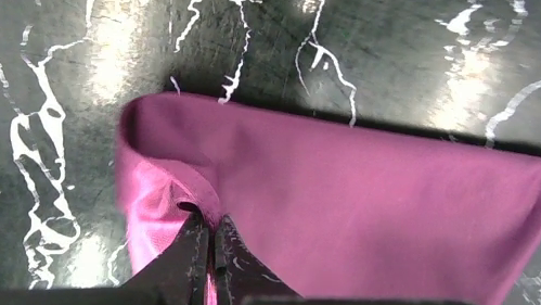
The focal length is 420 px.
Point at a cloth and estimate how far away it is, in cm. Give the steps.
Location: (355, 213)
Endpoints: (116, 175), (539, 240)
Span in pixels = √((539 - 116)² + (240 - 175)²) = 428 px
True span ≈ 19.7 cm
Distance = focal length × true span / span in pixels = 420 × 19.7 / 428 = 19.3 cm
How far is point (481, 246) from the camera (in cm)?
19.8
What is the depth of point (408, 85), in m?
0.168
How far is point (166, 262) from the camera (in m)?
0.098
